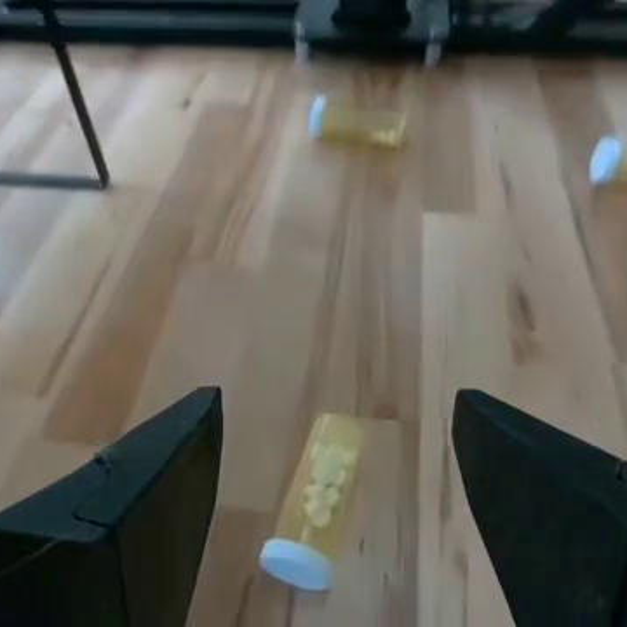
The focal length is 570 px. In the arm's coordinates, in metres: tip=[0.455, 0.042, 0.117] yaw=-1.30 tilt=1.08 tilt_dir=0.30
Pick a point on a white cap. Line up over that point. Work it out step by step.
White cap: pixel (291, 563)
Where the gripper would land: (346, 603)
Gap right in the image ~ -0.018 m
Gap up in the image ~ 0.008 m
Image right, in the arm's axes = (cos(yaw), sin(yaw)) = (cos(-1.30), sin(-1.30)) = (0.267, -0.964)
Image up, in the arm's axes = (-sin(yaw), cos(yaw)) = (0.964, 0.267)
Move = gap right * image right + gap up * image up = -0.018 * (0.267, -0.964) + 0.008 * (0.964, 0.267) = (0.003, 0.019) m
Target = tip + move = (0.455, 0.042) + (0.003, 0.019) = (0.458, 0.061) m
Distance to move = sqrt(0.003**2 + 0.019**2) = 0.019 m
Lined up already (within 0.02 m)? 0.019 < 0.02, so yes
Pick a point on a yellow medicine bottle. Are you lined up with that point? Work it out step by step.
Yellow medicine bottle: pixel (338, 122)
Where the gripper would land: (346, 603)
Gap right in the image ~ 0.011 m
Gap up in the image ~ 0.302 m
Image right, in the arm's axes = (cos(yaw), sin(yaw)) = (cos(-1.30), sin(-1.30)) = (0.267, -0.964)
Image up, in the arm's axes = (-sin(yaw), cos(yaw)) = (0.964, 0.267)
Move = gap right * image right + gap up * image up = 0.011 * (0.267, -0.964) + 0.302 * (0.964, 0.267) = (0.294, 0.070) m
Target = tip + move = (0.455, 0.042) + (0.294, 0.070) = (0.749, 0.112) m
Distance to move = sqrt(0.294**2 + 0.070**2) = 0.302 m
Lined up (within 0.02 m)? 0.302 >= 0.02, so no
